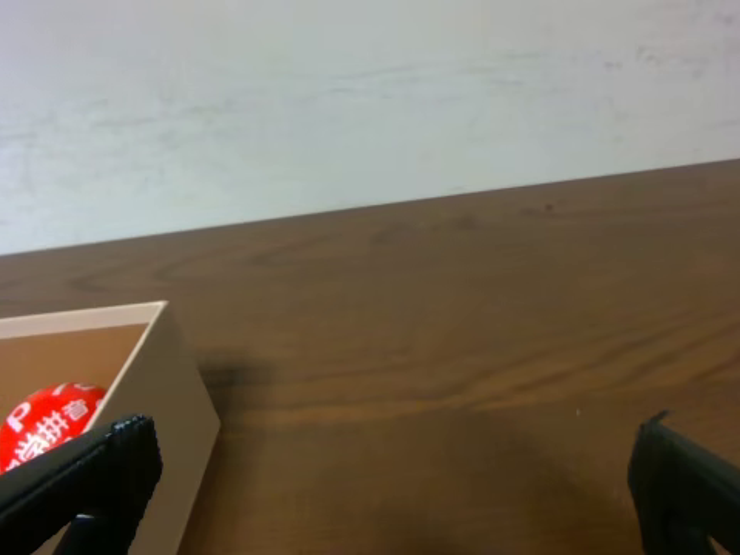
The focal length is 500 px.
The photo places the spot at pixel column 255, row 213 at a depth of 0.621 m.
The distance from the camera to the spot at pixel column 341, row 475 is 0.291 m.
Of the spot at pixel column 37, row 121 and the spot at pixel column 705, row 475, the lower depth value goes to the spot at pixel column 705, row 475.
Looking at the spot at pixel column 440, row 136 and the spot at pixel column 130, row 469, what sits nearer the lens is the spot at pixel column 130, row 469.
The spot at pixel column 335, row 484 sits 0.287 m from the camera.
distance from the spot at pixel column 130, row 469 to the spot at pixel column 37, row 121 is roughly 0.604 m
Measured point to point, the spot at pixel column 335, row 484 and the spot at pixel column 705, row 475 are 0.243 m apart.
